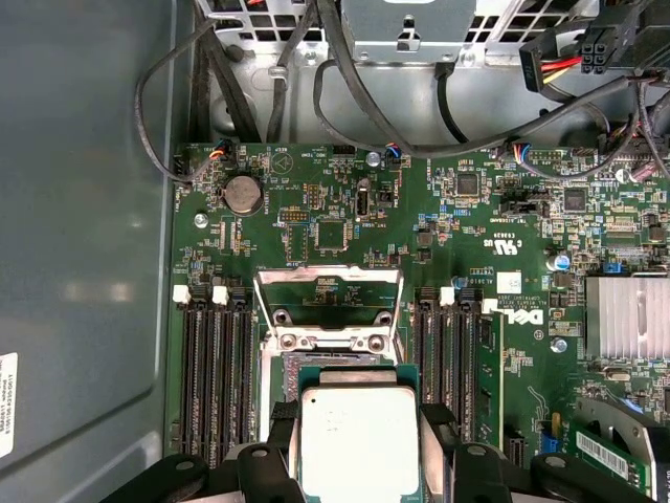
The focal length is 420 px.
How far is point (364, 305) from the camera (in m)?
0.225
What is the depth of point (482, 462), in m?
0.100
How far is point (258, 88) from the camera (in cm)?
25.4
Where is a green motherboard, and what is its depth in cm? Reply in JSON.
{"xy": [494, 246], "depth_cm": 22.5}
